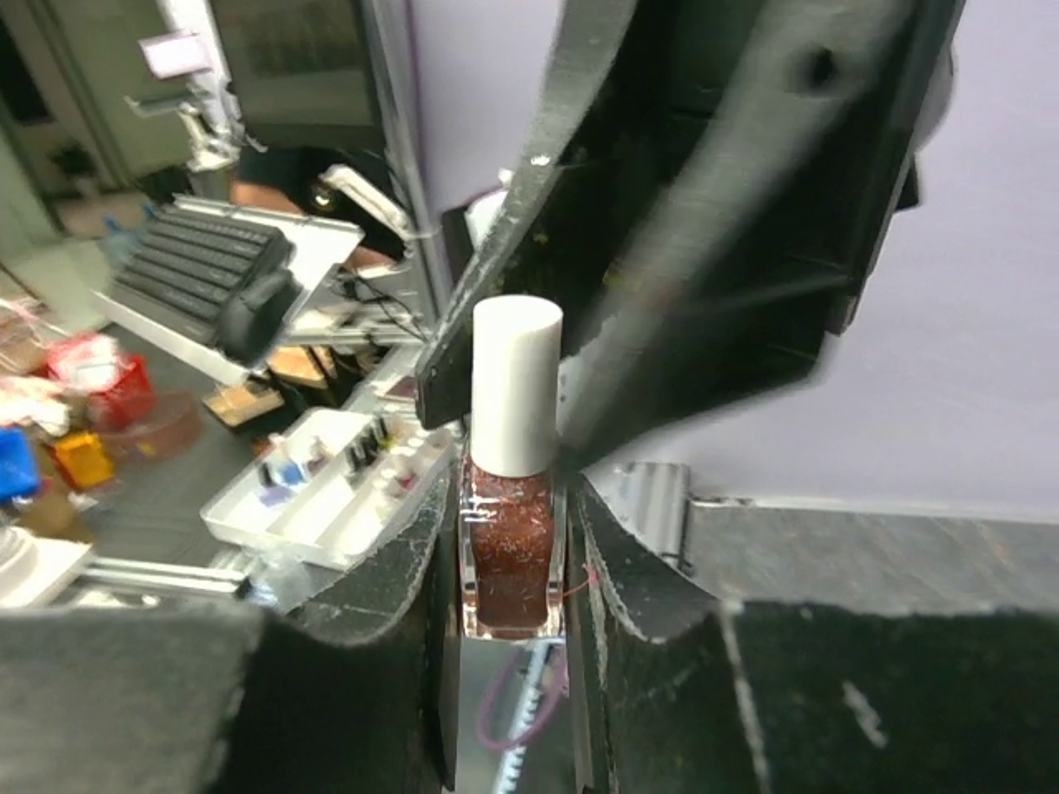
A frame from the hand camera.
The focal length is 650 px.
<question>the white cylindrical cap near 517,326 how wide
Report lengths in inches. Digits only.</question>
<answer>0.6</answer>
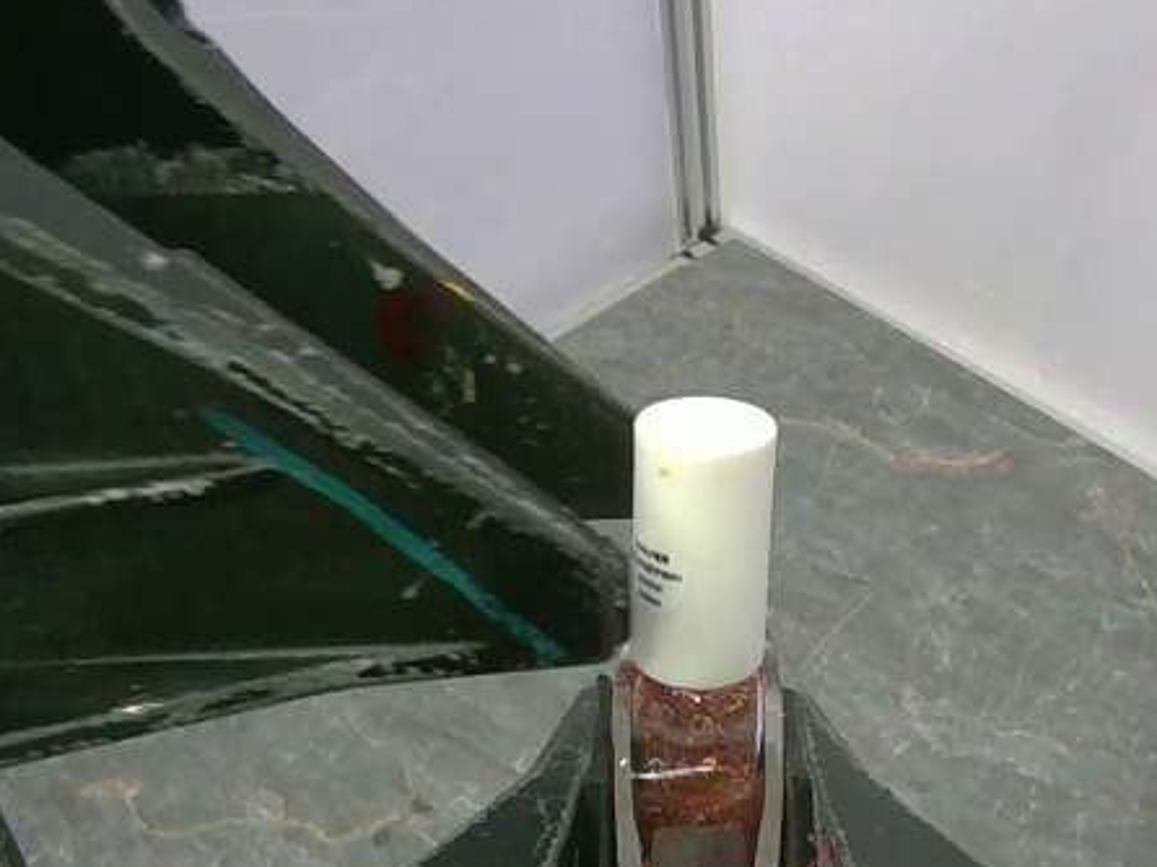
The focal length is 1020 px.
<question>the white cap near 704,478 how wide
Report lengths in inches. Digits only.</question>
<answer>0.6</answer>
